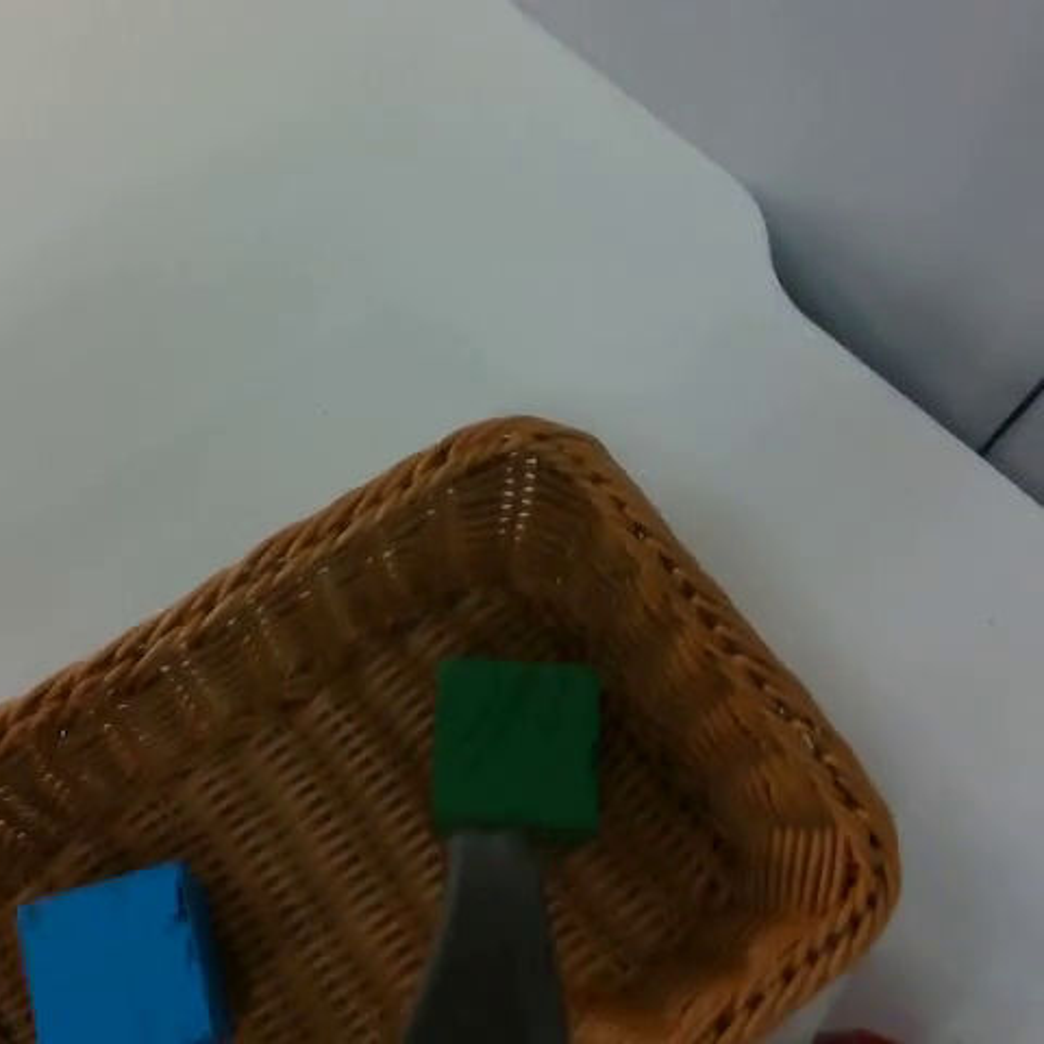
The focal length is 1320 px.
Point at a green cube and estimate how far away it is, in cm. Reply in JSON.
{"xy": [516, 747], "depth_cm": 39.6}
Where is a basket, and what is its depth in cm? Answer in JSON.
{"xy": [307, 612], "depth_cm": 43.7}
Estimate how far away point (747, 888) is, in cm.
42.0
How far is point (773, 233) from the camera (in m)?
0.547
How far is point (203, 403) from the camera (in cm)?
51.8
